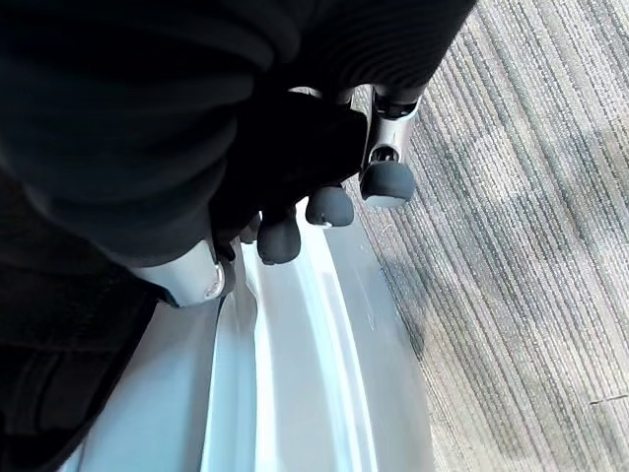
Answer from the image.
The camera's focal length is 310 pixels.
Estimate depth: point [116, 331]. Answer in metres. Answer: 0.091 metres
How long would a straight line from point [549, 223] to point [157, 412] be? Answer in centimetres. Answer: 36.8 centimetres
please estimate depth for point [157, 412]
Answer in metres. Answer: 0.100 metres
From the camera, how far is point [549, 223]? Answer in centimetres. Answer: 32.1 centimetres
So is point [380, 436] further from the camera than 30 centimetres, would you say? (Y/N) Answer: N
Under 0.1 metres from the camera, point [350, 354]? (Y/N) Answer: N
